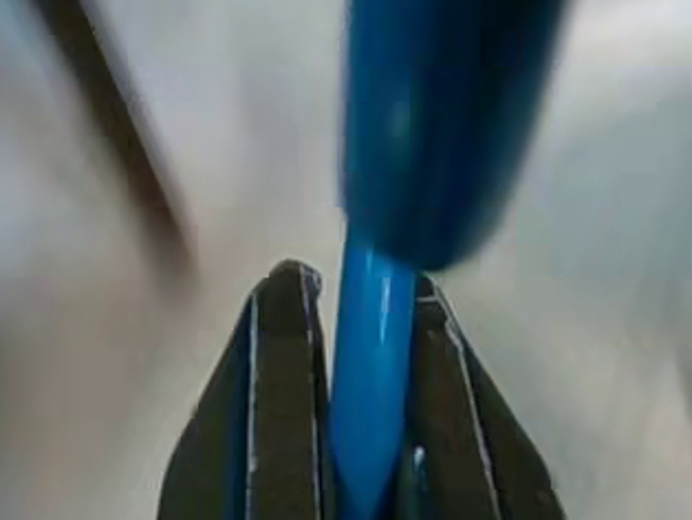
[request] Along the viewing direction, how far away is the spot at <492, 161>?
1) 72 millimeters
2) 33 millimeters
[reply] 1) 72 millimeters
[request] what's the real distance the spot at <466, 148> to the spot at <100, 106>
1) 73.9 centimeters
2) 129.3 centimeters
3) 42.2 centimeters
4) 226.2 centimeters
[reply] 1) 73.9 centimeters
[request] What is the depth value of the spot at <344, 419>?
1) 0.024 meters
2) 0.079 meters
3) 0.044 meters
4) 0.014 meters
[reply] 2) 0.079 meters
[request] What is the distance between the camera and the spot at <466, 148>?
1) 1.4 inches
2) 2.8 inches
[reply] 2) 2.8 inches
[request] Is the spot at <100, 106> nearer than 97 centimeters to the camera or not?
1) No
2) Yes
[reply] 2) Yes
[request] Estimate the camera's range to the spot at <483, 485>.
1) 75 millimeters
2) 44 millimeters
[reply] 1) 75 millimeters
